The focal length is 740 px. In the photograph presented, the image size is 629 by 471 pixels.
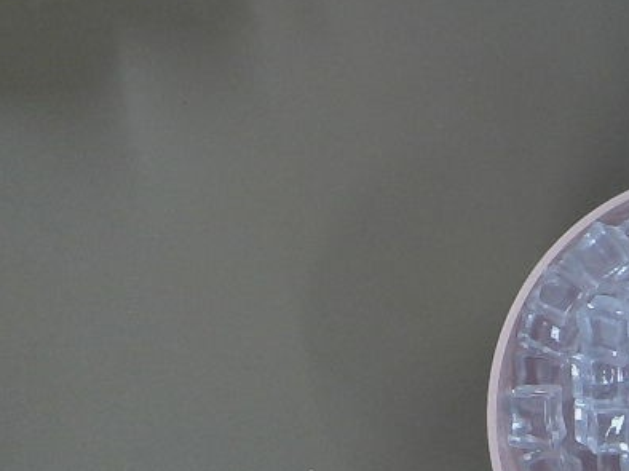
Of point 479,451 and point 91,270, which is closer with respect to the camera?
point 479,451

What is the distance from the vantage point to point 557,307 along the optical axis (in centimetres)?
31.9

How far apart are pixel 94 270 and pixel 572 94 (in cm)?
27.7

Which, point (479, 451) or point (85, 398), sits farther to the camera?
point (85, 398)

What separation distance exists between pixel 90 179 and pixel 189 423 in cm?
14.4

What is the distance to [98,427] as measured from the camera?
16.43 inches

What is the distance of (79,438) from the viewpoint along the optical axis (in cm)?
41.9

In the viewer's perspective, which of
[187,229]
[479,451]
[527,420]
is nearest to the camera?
[527,420]

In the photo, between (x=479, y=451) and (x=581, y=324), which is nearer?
(x=581, y=324)

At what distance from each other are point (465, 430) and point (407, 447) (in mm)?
31

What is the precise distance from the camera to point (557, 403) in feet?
1.08

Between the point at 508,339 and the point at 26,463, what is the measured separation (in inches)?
10.87

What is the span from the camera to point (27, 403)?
1.389 feet

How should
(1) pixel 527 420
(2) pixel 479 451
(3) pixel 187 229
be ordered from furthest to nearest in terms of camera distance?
(3) pixel 187 229 → (2) pixel 479 451 → (1) pixel 527 420

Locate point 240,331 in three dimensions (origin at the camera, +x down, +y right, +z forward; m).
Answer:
(0.051, -0.039, 0.408)

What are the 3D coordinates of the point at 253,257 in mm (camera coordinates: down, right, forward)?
(12, -33, 409)

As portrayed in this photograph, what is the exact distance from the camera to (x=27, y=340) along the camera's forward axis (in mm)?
425

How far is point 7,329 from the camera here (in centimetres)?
42.7

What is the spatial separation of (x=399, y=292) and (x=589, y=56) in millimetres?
164

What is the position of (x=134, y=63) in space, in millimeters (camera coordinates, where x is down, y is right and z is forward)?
(-97, -101, 423)

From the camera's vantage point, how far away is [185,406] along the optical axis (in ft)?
1.35

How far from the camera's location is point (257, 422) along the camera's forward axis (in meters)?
0.41

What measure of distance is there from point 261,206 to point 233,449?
0.424ft
